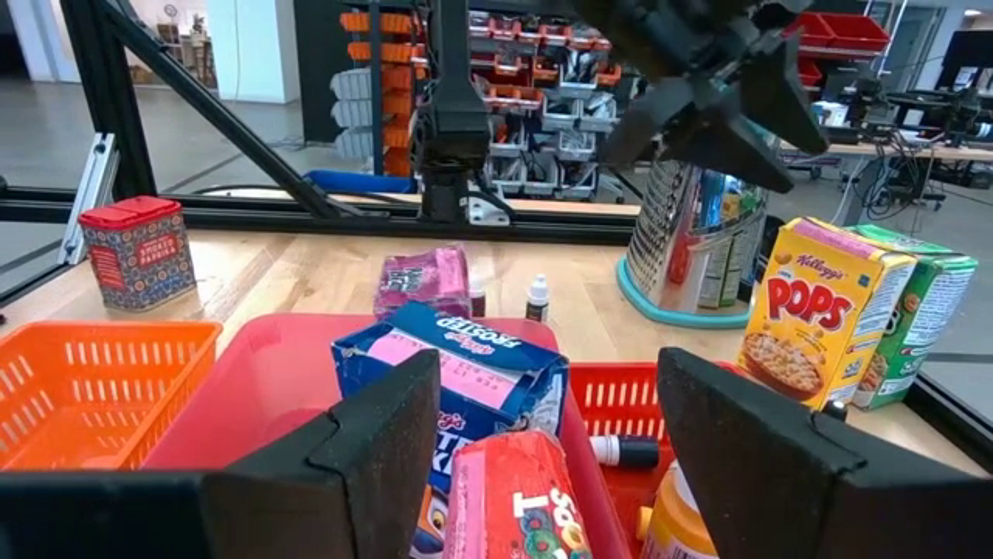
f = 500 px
Which side would I find the red box at [132, 230] on relative to my fingers, left or right?
Should be left.
Homework: in the wrist camera image, how far above or below the gripper axis is the red pack at [515, 519]? A rough figure will do.
Just 34 millimeters down.
How far does the hand have to reach forward to get level with the red box at [132, 230]? A rough figure will do.
292 millimeters or so.
